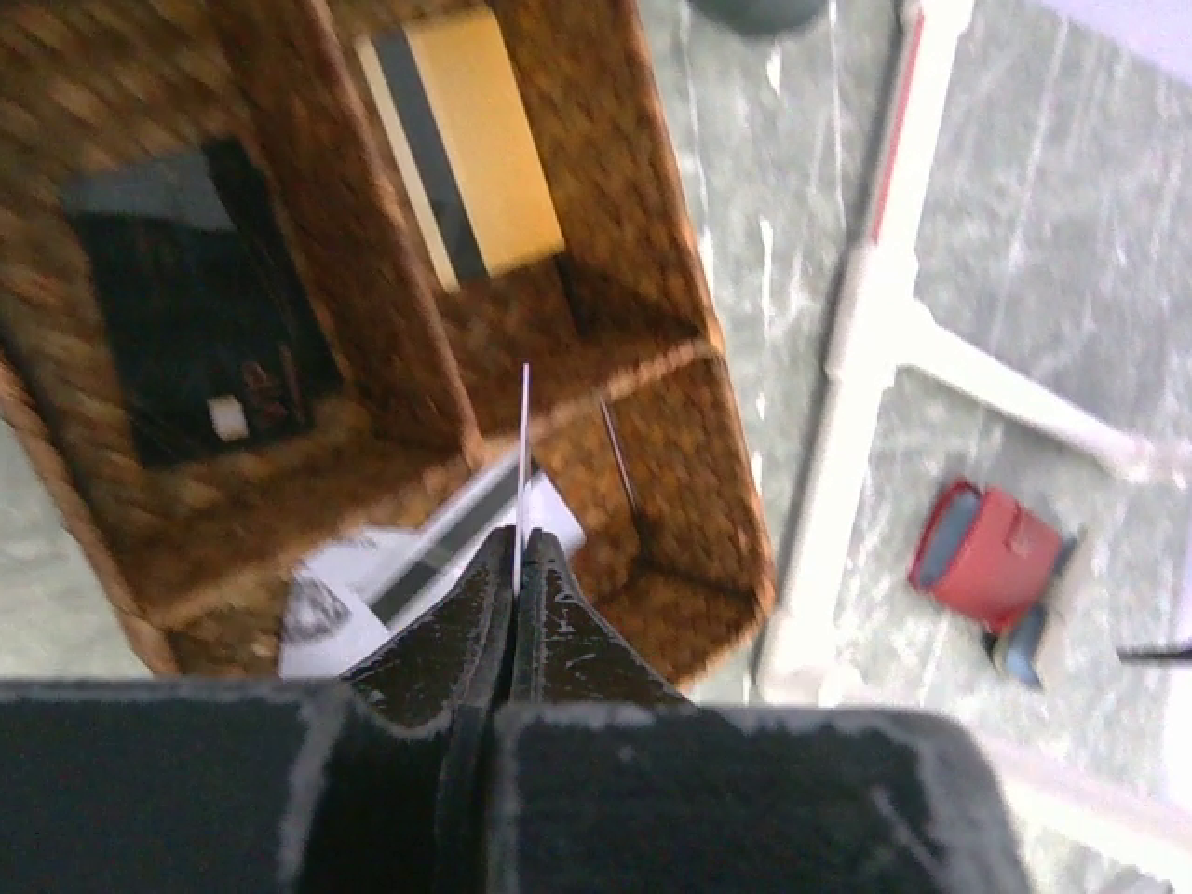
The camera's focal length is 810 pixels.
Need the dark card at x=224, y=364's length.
It's about 0.089 m long.
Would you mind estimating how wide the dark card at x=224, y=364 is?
I'd put it at 0.057 m.
